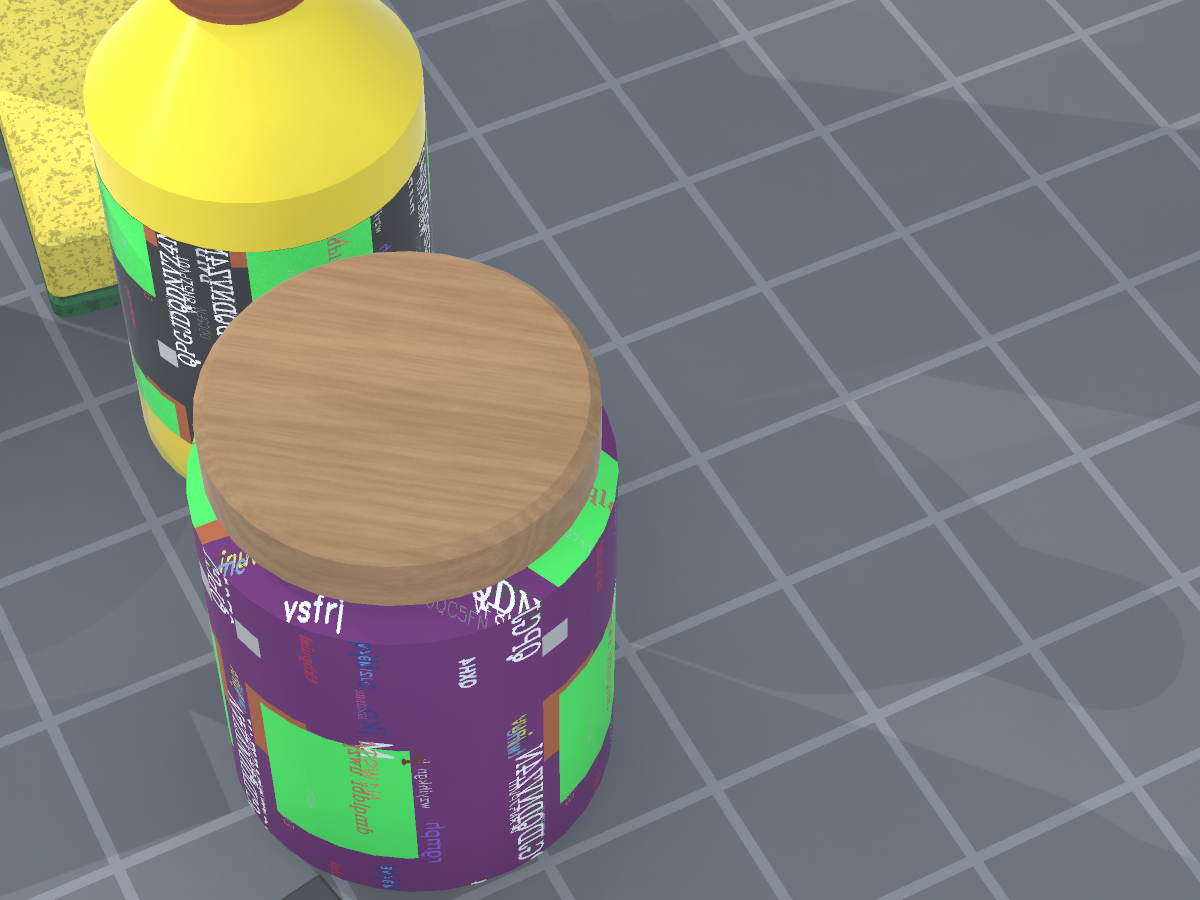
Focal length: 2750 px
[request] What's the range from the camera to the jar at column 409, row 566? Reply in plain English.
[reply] In this image, the depth of the jar at column 409, row 566 is roughly 44.9 cm.
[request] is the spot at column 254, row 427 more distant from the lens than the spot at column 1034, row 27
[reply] no
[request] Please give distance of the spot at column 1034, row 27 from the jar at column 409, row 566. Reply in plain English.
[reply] The 3D distance between the spot at column 1034, row 27 and the jar at column 409, row 566 comes to 30.2 cm.
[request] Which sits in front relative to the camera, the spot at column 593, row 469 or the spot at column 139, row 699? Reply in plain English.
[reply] Looking at the spot at column 593, row 469 and the spot at column 139, row 699, the camera sits closer to the spot at column 593, row 469.
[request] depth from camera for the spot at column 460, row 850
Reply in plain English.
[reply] The camera sees the spot at column 460, row 850 at a depth of 51.6 cm.
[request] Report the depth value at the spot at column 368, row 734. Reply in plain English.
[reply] The camera depth at the spot at column 368, row 734 is 48.3 cm.
